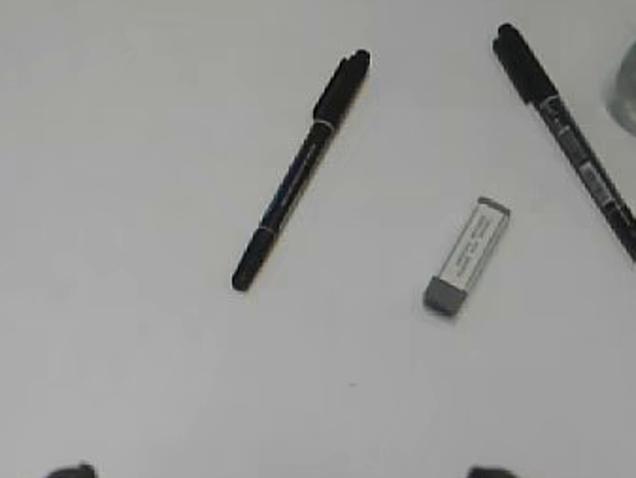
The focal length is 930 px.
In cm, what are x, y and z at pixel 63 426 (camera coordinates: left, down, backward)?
(9.6, 7.0, -34.3)

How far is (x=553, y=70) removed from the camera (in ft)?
1.532

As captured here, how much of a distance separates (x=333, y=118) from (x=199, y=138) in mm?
62

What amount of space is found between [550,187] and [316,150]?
10.7cm

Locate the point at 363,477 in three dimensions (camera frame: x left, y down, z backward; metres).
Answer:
(-0.017, 0.089, -0.347)

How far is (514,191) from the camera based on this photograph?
0.425m

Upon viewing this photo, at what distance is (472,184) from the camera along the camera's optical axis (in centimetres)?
42.5

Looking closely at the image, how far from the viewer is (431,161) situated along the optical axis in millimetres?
429

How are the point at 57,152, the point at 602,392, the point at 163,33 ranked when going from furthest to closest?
the point at 163,33 > the point at 57,152 > the point at 602,392

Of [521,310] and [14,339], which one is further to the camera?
[521,310]

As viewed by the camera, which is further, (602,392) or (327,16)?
(327,16)

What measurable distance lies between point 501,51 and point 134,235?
20.2 centimetres

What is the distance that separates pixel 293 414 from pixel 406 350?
55mm

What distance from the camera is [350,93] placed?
437mm

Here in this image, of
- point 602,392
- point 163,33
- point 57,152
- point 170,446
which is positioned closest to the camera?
point 170,446

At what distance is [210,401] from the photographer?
1.165 ft

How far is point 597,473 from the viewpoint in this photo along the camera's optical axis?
1.177 feet

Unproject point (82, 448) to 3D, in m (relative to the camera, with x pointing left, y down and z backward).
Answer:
(0.088, 0.078, -0.339)

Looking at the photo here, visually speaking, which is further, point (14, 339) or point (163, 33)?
point (163, 33)

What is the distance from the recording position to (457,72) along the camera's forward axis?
0.460m

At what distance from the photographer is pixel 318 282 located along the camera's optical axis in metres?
0.389

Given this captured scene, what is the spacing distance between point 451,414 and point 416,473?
0.029m

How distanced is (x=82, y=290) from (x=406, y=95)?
18.0 cm
